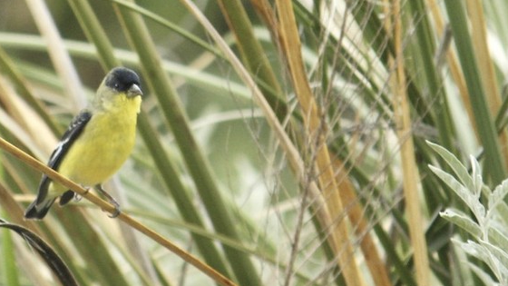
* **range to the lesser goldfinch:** 96.8 cm
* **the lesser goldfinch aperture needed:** 3.7 cm
